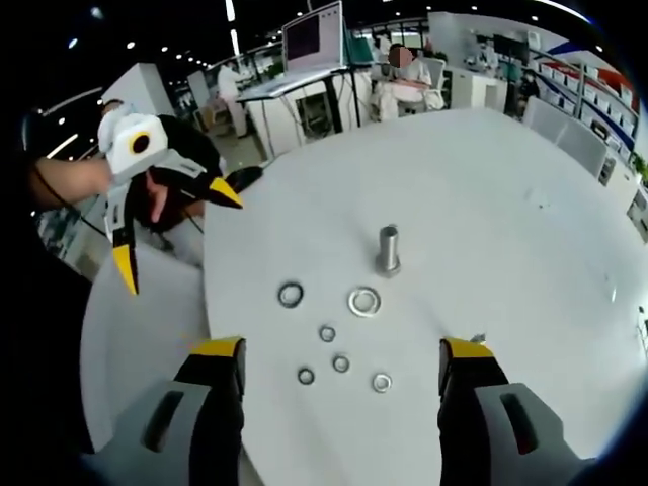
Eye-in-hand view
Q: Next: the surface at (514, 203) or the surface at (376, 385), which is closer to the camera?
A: the surface at (376, 385)
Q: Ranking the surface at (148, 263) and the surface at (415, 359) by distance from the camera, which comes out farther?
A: the surface at (148, 263)
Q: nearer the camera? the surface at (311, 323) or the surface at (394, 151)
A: the surface at (311, 323)
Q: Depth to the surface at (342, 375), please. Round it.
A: about 19 cm
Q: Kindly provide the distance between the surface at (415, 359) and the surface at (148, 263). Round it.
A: about 37 cm
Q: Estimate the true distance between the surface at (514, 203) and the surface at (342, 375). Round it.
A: about 39 cm
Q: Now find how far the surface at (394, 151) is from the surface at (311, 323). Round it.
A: about 39 cm
